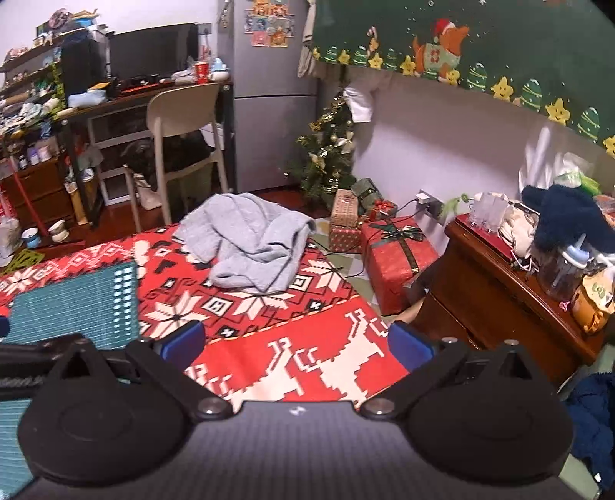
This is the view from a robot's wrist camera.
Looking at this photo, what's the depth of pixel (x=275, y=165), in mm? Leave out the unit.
1714
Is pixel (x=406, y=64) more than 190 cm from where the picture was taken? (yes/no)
no
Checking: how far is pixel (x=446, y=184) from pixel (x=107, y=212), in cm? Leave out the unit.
195.5
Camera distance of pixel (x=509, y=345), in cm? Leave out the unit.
7.2
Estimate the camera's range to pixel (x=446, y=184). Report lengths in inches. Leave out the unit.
39.8
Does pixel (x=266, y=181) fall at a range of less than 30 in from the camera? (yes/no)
no
